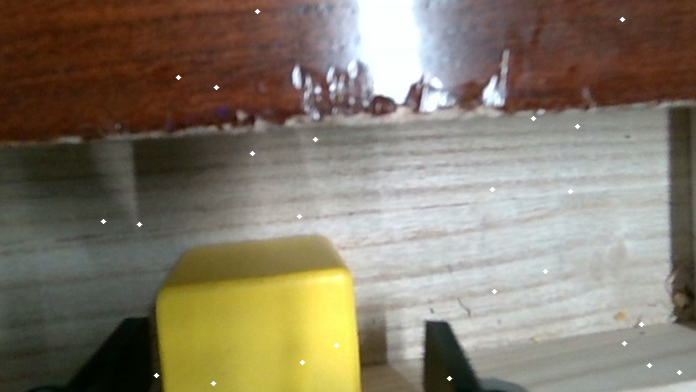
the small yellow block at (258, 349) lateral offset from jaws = Left: 0.006 m.
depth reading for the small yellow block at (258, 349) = 0.123 m.
